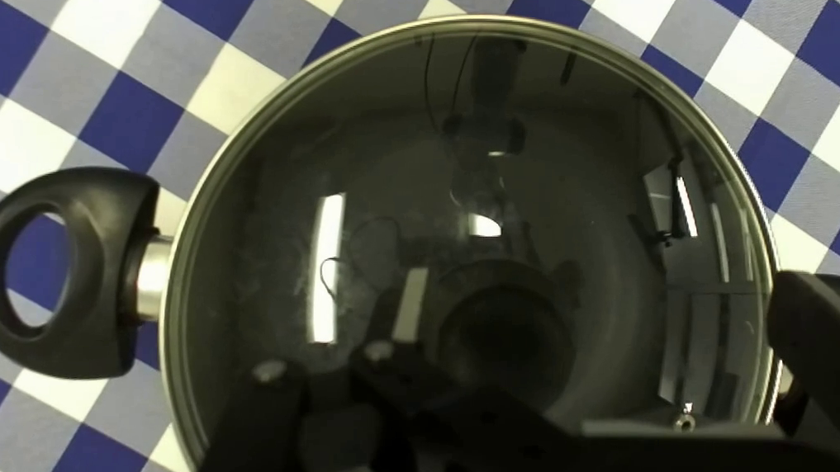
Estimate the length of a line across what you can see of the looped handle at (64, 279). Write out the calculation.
Physical size ≈ 8.0 cm
Endpoints: (40, 373), (94, 167)
Apparent size = √((94 - 40)² + (373 - 167)²) = 213 px
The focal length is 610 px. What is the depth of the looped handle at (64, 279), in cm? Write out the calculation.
Depth = focal length × physical size / apparent size = 610 × 8.0 / 213 = 22.9 cm
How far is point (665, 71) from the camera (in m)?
0.358
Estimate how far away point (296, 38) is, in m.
0.339
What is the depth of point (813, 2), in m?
0.366
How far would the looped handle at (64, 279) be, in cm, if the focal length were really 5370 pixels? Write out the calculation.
Depth = focal length × physical size / apparent size = 5370 × 8.0 / 213 = 201.7 cm
